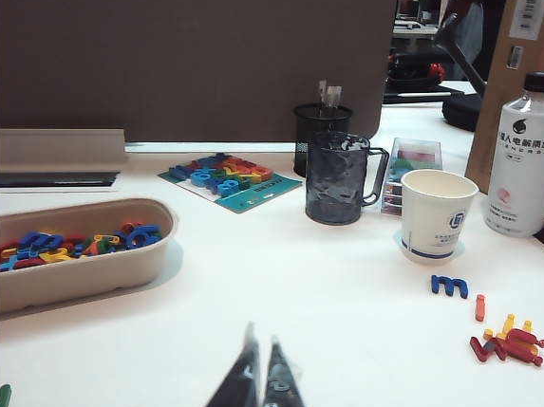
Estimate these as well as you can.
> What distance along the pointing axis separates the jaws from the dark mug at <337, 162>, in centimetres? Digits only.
37.3
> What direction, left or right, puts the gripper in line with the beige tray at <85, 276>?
left
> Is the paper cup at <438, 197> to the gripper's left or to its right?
right
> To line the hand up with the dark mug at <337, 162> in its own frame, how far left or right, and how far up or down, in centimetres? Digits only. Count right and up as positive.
[+4.0, -15.7]
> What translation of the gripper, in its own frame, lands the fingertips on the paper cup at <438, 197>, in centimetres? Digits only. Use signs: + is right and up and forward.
[+13.2, -14.8, +28.7]
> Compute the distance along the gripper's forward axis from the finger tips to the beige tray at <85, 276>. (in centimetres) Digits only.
20.6
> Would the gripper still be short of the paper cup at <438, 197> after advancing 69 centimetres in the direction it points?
No
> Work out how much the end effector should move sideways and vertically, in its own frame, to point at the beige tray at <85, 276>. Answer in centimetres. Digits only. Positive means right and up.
[-17.9, -17.8]
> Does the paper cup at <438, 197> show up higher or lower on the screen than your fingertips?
Higher
